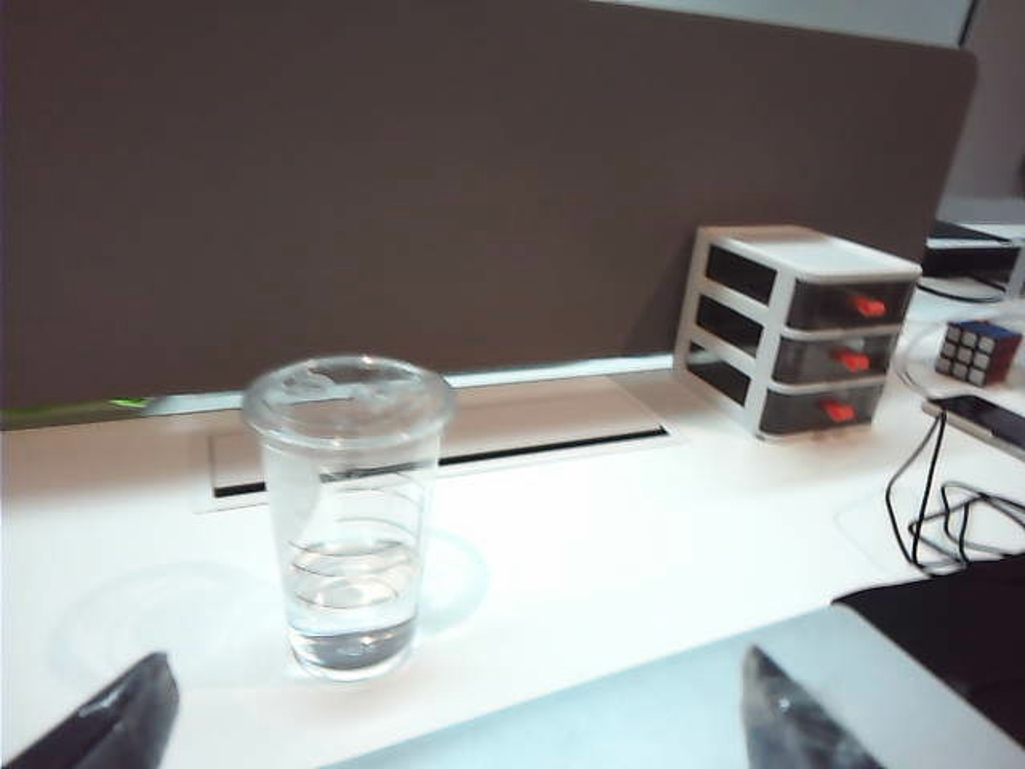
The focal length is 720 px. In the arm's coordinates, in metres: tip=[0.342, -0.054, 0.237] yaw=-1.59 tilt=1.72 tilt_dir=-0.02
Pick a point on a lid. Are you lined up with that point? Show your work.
Lid: pixel (349, 398)
Spot straight below the gripper: below the picture
Offset right in the picture ≈ -0.071 m
Offset up in the picture ≈ 0.233 m
Picture right, in the arm's axes = (cos(yaw), sin(yaw)) = (cos(-1.59), sin(-1.59)) = (-0.019, -1.000)
Picture up, in the arm's axes = (-sin(yaw), cos(yaw)) = (1.000, -0.019)
Move = offset right × picture right + offset up × picture up = -0.071 × (-0.019, -1.000) + 0.233 × (1.000, -0.019) = (0.234, 0.067) m
Goal = tip + move = (0.342, -0.054) + (0.234, 0.067) = (0.576, 0.013) m
Distance to move = √(0.234² + 0.067²) = 0.243 m
Lined up (within 0.02 m)? 0.243 ≥ 0.02, so no
